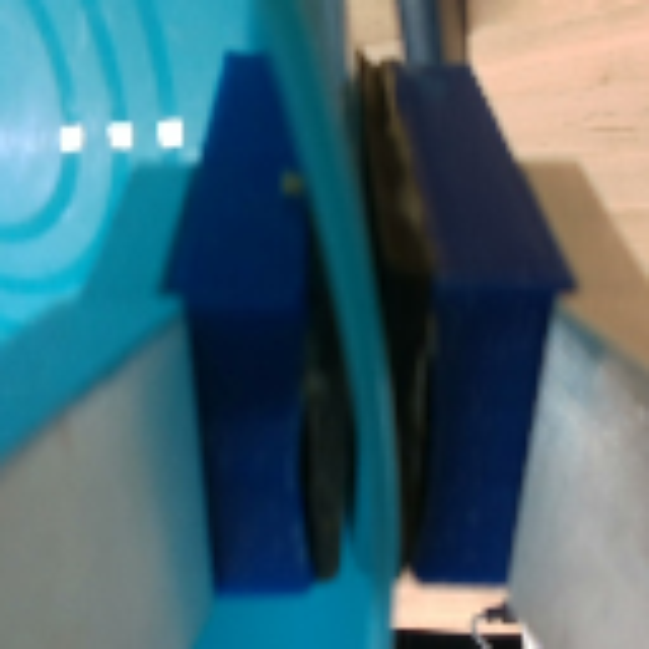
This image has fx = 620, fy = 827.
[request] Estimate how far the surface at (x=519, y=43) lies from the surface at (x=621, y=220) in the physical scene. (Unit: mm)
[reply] 123 millimeters
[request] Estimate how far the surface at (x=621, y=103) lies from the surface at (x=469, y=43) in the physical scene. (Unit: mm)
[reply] 102 millimeters
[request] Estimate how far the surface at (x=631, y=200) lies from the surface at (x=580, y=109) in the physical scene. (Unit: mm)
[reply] 65 millimeters
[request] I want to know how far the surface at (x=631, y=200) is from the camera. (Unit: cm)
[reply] 43.4 centimeters
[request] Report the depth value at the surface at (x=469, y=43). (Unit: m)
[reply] 0.404 meters
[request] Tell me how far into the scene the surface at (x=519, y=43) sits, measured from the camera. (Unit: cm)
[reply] 39.8 centimeters
